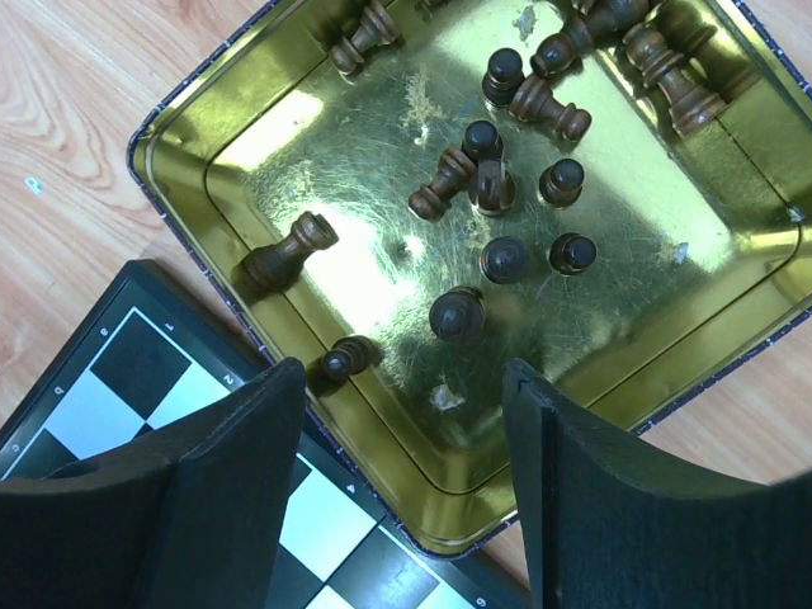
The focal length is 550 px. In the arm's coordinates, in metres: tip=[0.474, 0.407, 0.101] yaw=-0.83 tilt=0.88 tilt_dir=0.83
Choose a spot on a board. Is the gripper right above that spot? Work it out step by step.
Board: pixel (108, 393)
Going straight down, the gripper lands at: (427, 352)
Error right in the picture: about -0.127 m
Error up in the picture: about -0.018 m
Picture right, in the arm's axes = (cos(yaw), sin(yaw)) = (cos(-0.83), sin(-0.83)) = (0.675, -0.738)
Picture up, in the arm's axes = (-sin(yaw), cos(yaw)) = (0.738, 0.675)
Move = error right * picture right + error up * picture up = -0.127 * (0.675, -0.738) + (-0.018) * (0.738, 0.675) = (-0.099, 0.082) m
New position = tip + move = (0.474, 0.407) + (-0.099, 0.082) = (0.375, 0.489) m
Distance to move = sqrt((-0.099)^2 + 0.082^2) = 0.129 m
Lined up (within 0.02 m)? 0.129 >= 0.02, so no
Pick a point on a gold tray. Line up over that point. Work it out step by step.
Gold tray: pixel (335, 152)
Going straight down, the gripper lands at: (427, 352)
Error right in the picture: about -0.038 m
Error up in the picture: about 0.079 m
Picture right, in the arm's axes = (cos(yaw), sin(yaw)) = (cos(-0.83), sin(-0.83)) = (0.675, -0.738)
Picture up, in the arm's axes = (-sin(yaw), cos(yaw)) = (0.738, 0.675)
Move = error right * picture right + error up * picture up = -0.038 * (0.675, -0.738) + 0.079 * (0.738, 0.675) = (0.033, 0.081) m
New position = tip + move = (0.474, 0.407) + (0.033, 0.081) = (0.507, 0.488) m
Distance to move = sqrt(0.033^2 + 0.081^2) = 0.087 m
Lined up before the move (within 0.02 m)? 0.087 >= 0.02, so no
